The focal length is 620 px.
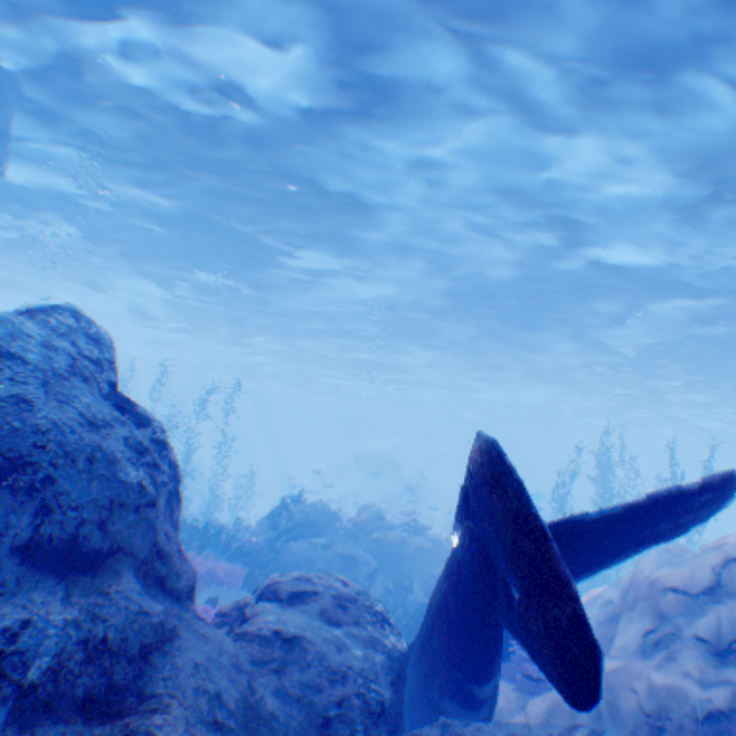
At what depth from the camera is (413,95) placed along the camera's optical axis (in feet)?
47.0

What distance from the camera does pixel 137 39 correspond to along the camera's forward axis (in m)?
14.9

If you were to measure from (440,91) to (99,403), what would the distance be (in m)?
11.0

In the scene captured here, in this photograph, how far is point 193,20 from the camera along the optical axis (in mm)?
13763

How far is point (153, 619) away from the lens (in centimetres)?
477

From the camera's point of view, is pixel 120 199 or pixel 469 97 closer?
pixel 469 97

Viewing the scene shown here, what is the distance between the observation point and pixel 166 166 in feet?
68.0

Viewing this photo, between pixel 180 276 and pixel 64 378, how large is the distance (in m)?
27.6

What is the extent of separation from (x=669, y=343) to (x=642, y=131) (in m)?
16.2

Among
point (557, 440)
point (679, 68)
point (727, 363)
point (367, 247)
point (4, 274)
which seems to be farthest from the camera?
point (557, 440)

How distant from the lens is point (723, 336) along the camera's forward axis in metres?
24.7

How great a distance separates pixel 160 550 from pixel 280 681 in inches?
62.5

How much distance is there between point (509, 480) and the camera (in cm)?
385

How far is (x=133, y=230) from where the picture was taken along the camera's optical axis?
89.0 feet

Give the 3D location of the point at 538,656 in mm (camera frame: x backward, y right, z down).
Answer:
(-4285, 1260, 2112)

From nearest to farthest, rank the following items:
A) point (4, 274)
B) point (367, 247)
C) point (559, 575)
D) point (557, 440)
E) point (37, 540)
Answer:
point (559, 575) < point (37, 540) < point (367, 247) < point (4, 274) < point (557, 440)

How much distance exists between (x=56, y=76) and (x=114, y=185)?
6.13 m

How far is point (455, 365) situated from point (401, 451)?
18564mm

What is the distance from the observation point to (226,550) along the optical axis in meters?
16.9

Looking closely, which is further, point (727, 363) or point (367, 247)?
point (727, 363)

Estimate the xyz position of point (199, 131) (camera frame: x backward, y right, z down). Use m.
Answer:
(-18.16, -4.45, -6.45)

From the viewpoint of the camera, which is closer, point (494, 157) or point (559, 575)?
point (559, 575)

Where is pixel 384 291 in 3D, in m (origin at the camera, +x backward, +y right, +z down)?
(-28.20, 0.94, -3.38)
